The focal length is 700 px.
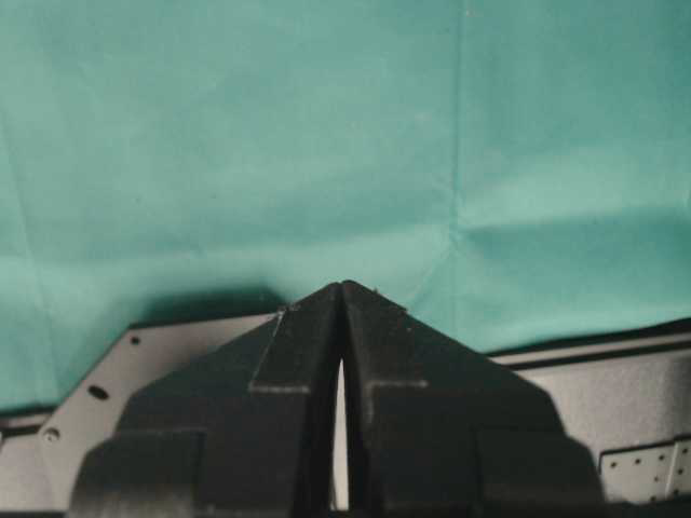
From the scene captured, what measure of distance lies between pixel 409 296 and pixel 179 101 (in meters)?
0.18

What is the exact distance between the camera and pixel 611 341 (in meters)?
0.46

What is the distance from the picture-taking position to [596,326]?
451mm

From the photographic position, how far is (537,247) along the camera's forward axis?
42.8 centimetres

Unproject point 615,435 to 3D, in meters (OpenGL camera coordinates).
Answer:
(0.193, -0.117, -0.494)

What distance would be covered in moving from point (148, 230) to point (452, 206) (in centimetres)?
17.6

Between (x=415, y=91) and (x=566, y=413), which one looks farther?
(x=566, y=413)

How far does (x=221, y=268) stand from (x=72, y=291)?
8.8 cm

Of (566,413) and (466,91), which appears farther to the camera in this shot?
(566,413)

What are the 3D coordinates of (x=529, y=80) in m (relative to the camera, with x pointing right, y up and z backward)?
(0.103, 0.104, -0.384)

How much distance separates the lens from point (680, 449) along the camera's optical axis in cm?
50.6

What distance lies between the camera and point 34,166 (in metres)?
0.38

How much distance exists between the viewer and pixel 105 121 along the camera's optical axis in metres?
0.37

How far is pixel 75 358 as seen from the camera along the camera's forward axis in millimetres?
428

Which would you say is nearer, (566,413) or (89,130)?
(89,130)

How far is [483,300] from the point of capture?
43.8 centimetres

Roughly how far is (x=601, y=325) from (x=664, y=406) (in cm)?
9.1

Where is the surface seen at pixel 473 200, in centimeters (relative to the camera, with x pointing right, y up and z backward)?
(7.7, 4.1, -41.2)

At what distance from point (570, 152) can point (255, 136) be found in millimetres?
180

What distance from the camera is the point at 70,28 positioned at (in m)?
0.35

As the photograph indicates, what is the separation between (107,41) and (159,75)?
29 millimetres
